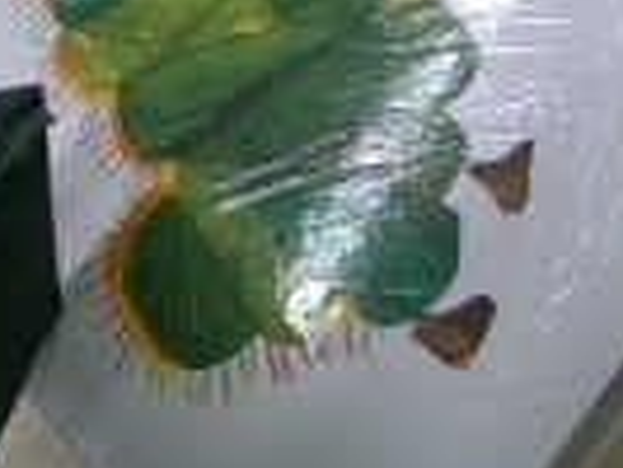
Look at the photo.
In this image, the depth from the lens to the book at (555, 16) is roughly 84 mm.
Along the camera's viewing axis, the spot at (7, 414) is 86 mm out.
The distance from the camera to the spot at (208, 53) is 96 mm.
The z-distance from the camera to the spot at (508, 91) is 84 mm.
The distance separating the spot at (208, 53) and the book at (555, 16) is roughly 33 mm.
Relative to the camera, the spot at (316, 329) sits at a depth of 85 mm.
